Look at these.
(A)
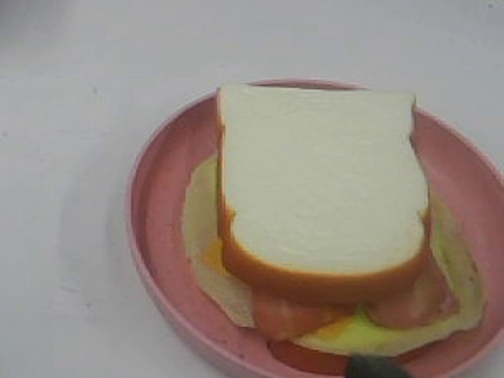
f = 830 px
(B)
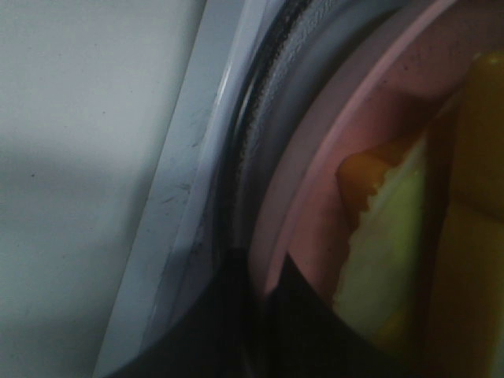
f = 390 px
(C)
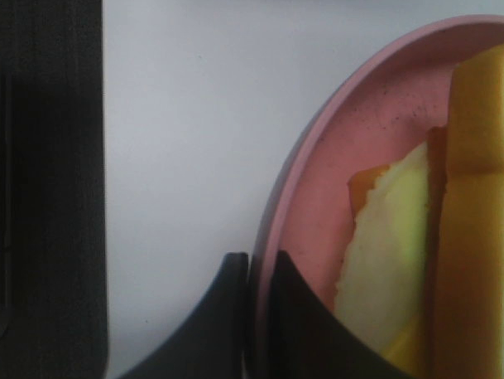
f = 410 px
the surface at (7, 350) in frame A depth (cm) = 39.4
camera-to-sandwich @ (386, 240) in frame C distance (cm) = 12.7
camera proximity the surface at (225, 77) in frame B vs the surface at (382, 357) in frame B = surface at (382, 357) in frame B
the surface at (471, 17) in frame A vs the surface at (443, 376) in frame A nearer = surface at (443, 376) in frame A
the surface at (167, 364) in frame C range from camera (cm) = 6.7
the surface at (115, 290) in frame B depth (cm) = 17.5
